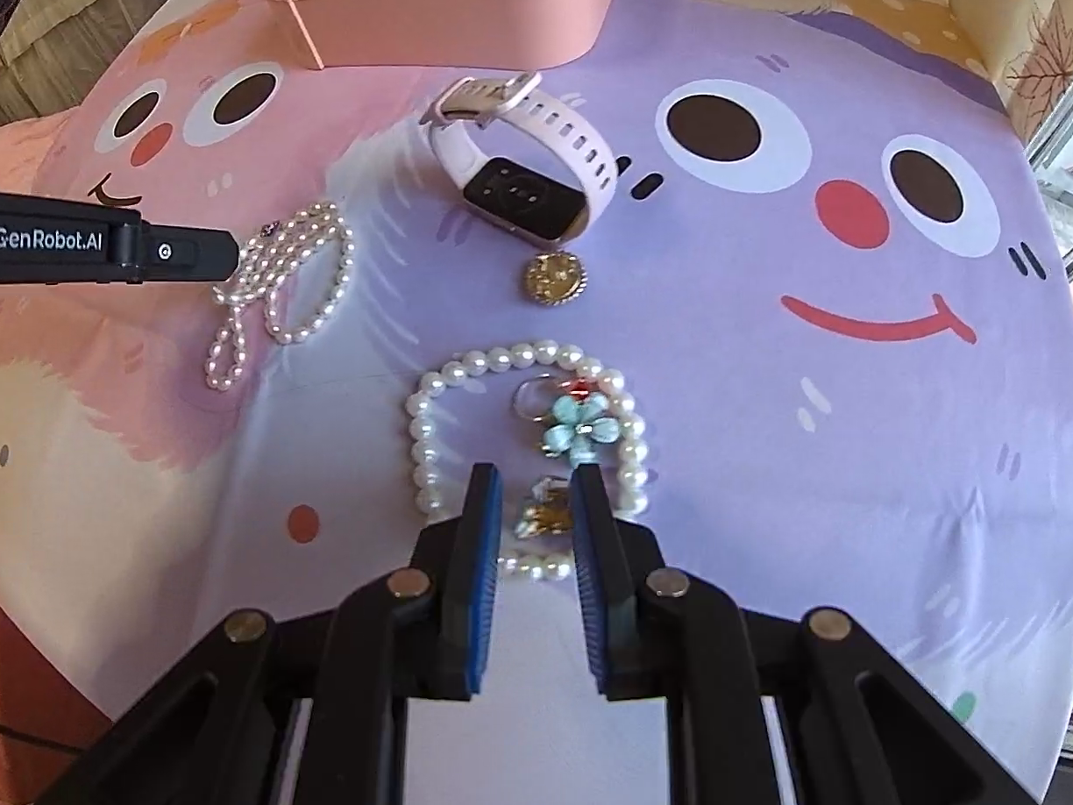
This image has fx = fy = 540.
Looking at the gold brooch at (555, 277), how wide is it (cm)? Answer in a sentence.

To grasp the gold brooch at (555, 277), the gripper must open about 2.2 cm.

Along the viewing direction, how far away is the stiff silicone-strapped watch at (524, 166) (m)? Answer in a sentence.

The z-distance from the camera to the stiff silicone-strapped watch at (524, 166) is 0.202 m.

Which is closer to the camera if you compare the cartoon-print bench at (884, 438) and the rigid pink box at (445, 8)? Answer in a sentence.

Of the two, the cartoon-print bench at (884, 438) and the rigid pink box at (445, 8), the one nearest the camera is the cartoon-print bench.

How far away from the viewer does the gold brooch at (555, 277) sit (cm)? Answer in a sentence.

From where the picture was taken, the gold brooch at (555, 277) is about 17.4 cm away.

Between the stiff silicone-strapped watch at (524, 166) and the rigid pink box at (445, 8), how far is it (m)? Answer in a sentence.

distance from the rigid pink box at (445, 8) to the stiff silicone-strapped watch at (524, 166) is roughly 0.084 m

